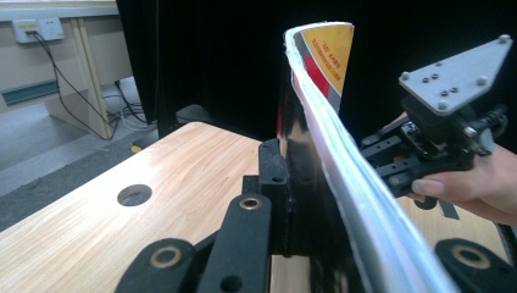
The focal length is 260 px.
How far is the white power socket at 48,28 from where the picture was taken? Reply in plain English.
The white power socket at 48,28 sits about 1126 mm away.
